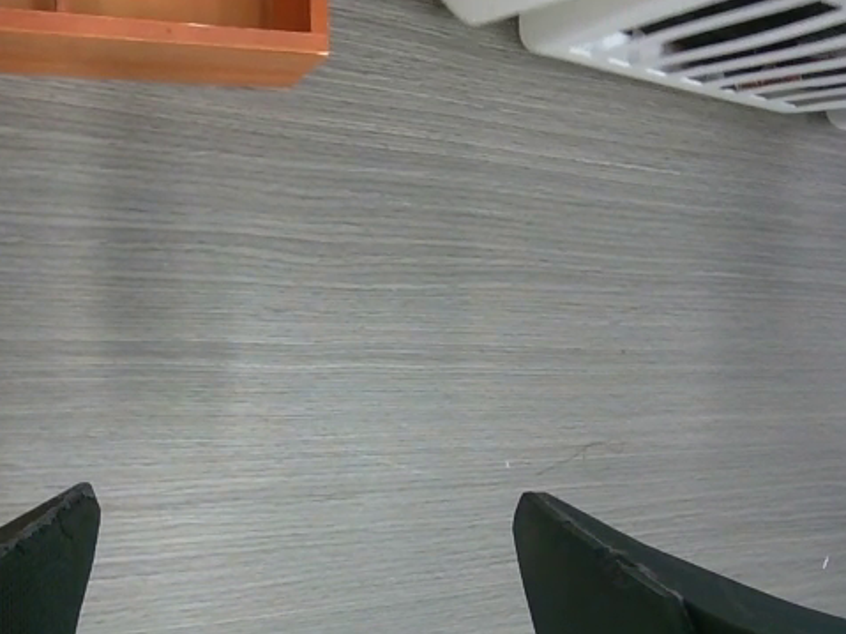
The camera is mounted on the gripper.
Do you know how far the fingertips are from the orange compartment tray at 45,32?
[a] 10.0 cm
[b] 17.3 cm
b

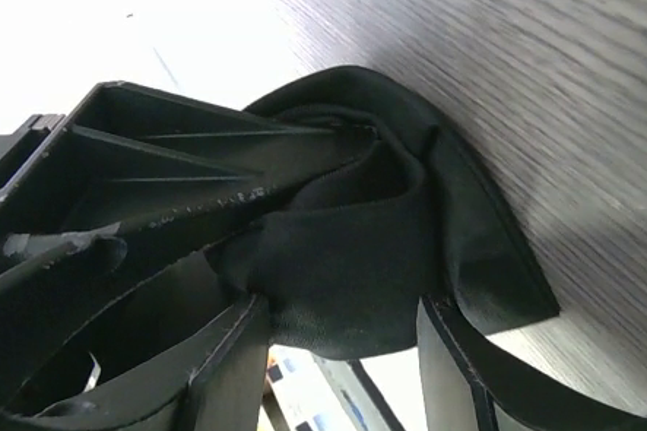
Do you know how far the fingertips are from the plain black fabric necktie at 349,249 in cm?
1.7 cm

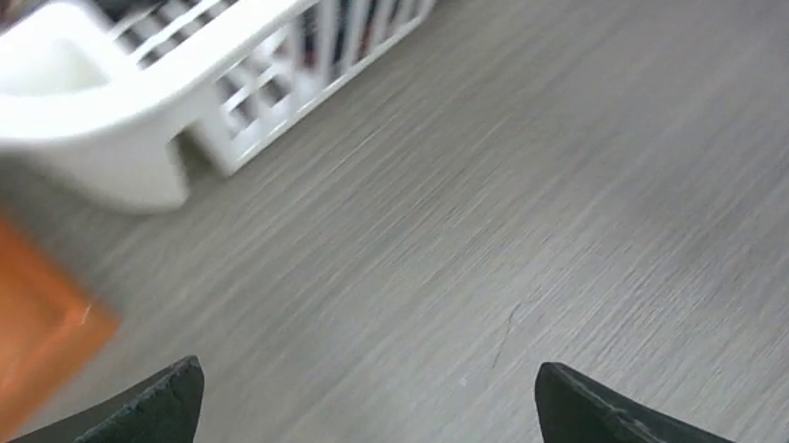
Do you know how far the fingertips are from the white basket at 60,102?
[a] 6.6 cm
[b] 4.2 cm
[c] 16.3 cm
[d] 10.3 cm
c

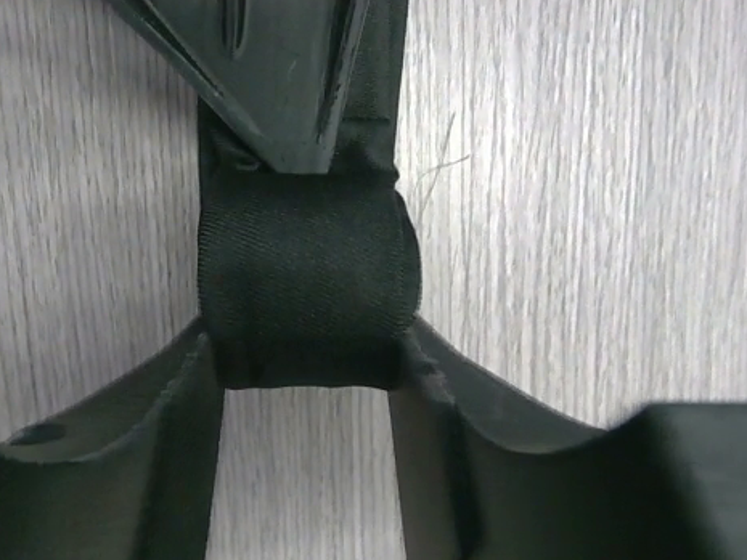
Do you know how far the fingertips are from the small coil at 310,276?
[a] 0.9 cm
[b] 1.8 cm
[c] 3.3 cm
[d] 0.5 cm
c

